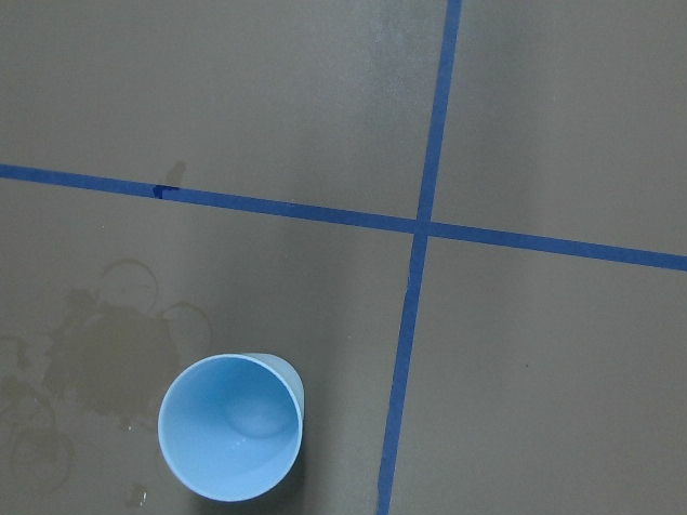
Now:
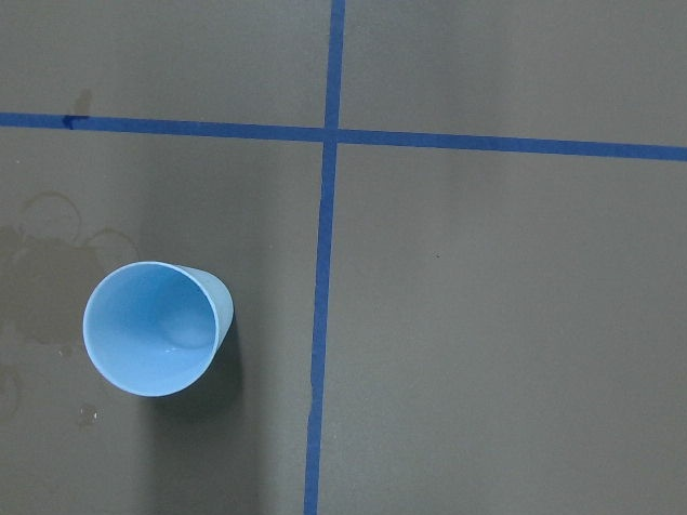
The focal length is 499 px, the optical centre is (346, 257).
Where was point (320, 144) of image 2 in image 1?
[411, 236]
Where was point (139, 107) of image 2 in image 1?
[230, 183]
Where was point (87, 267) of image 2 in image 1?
[157, 340]
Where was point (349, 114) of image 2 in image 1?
[444, 208]
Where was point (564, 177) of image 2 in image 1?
[666, 294]
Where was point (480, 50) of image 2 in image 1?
[584, 155]
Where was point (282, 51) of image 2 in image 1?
[380, 140]
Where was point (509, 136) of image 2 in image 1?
[609, 246]
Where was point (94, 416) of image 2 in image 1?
[143, 496]
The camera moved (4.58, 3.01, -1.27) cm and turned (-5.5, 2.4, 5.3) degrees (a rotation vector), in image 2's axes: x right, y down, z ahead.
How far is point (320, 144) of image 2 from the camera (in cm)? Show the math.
In image 1: (411, 236)
Lens distortion: small
With the camera's turn undone = (411, 236) rotated by (5.5, -2.4, -5.3) degrees = (386, 183)
Shift in x = 386 − 320 = 66 px
Pixels from centre = 386 − 346 = 40 px
Depth = (focal length × move right − pixels from centre × move ahead) / shift = (499 × 4.58 − 40 × (-1.27)) / 66 = (2285.42 − (-50.8)) / 66 = 2336.22 / 66 = 35.4 cm
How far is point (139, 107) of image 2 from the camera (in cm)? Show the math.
In image 1: (230, 183)
Lens distortion: small
With the camera's turn undone = (230, 183) rotated by (5.5, -2.4, -5.3) degrees = (197, 145)
Shift in x = 197 − 139 = 58 px
Pixels from centre = 197 − 346 = -149 px
Depth = (focal length × move right − pixels from centre × move ahead) / shift = (499 × 4.58 − (-149) × (-1.27)) / 58 = (2285.42 − 189.23) / 58 = 2096.19 / 58 = 36.1 cm
